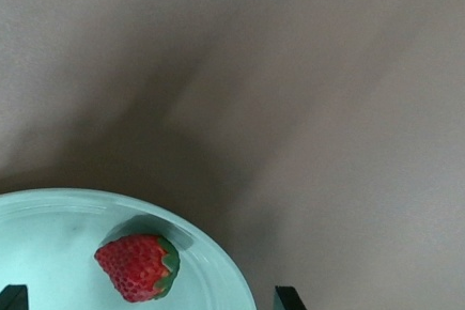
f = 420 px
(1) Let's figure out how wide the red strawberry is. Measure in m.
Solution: 0.031 m
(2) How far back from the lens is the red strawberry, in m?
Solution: 0.181 m
